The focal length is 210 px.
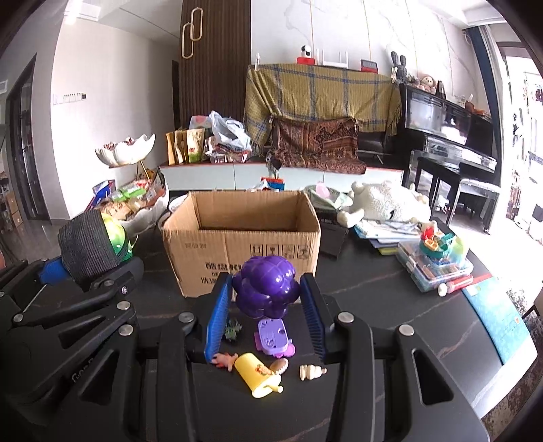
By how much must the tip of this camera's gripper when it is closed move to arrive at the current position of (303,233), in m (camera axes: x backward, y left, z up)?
(-0.143, -0.048, 0.020)

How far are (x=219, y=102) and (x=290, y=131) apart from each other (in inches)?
27.45

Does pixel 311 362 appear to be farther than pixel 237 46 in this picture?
No

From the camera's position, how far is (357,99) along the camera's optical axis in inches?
52.24

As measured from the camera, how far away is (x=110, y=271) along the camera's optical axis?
0.330ft

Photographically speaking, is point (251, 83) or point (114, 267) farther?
point (251, 83)

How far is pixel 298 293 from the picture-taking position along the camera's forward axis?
109 millimetres

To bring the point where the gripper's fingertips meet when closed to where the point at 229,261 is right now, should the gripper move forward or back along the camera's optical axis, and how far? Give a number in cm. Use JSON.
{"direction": "forward", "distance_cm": 17.3}

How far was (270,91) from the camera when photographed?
138.5 centimetres

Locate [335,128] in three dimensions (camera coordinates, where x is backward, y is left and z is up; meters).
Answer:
(-1.464, -0.550, 0.728)

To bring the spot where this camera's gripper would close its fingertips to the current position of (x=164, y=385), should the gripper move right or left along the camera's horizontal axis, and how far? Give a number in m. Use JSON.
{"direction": "left", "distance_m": 0.030}

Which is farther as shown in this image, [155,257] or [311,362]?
[155,257]

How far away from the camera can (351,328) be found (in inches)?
2.57

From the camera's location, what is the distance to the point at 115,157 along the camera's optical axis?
44.3 cm

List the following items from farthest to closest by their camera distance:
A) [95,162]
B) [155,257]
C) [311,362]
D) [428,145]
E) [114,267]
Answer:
[95,162] → [428,145] → [155,257] → [311,362] → [114,267]

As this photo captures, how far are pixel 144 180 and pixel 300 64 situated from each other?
4.696ft

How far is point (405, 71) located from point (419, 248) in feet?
5.920

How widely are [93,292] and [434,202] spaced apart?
7.218 ft

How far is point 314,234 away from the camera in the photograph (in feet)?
0.894

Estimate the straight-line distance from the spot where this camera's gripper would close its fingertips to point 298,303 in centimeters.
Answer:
25.2

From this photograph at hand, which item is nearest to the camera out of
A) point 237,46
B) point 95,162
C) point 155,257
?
point 155,257

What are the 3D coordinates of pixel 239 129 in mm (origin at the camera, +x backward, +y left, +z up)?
(-1490, 201, 703)

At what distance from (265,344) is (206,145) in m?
1.525

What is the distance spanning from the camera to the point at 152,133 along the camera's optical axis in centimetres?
286.8

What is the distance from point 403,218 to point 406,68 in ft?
5.970

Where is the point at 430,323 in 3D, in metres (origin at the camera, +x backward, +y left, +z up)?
(-0.261, -0.304, -0.189)

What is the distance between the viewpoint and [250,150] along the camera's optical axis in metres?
1.556
